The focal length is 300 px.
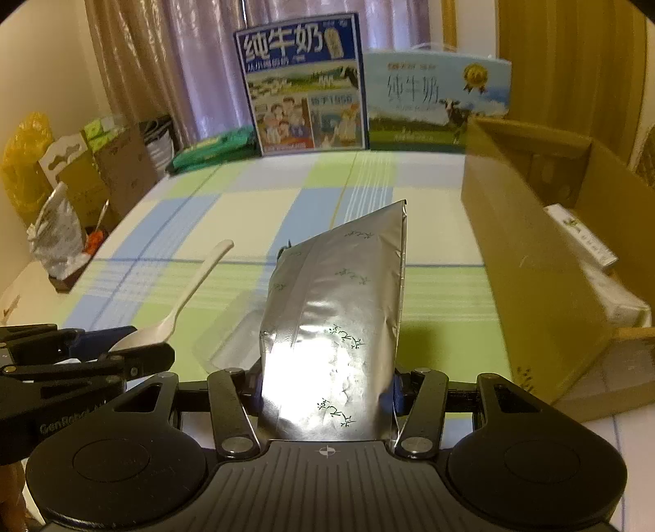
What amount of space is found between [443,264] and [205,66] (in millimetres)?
1572

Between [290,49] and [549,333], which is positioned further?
[290,49]

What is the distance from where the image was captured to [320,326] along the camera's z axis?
0.11 m

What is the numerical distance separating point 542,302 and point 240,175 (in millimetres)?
540

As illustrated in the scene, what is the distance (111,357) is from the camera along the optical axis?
0.13 metres

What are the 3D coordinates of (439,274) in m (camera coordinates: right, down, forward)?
(0.123, -0.010, 0.319)

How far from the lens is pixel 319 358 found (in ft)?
0.35

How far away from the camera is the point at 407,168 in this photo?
1.627ft

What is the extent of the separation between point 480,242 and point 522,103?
504 millimetres

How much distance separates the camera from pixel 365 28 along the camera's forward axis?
102.3 centimetres

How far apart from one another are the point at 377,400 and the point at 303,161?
1.765ft

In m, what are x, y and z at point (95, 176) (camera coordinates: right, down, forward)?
(-0.889, -0.412, 0.883)

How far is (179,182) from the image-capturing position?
1.900 feet

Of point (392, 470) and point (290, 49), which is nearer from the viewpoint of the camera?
point (392, 470)

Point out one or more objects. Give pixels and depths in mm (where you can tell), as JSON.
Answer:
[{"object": "clear plastic tray", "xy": [233, 339]}, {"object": "silver foil pouch", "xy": [339, 328], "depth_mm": 112}, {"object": "white carton", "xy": [582, 233], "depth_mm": 293}, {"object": "open cardboard box", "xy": [533, 254], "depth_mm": 188}]

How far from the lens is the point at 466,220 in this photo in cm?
37.9

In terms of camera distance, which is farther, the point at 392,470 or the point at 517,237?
the point at 517,237

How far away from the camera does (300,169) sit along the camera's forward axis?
1.755 feet
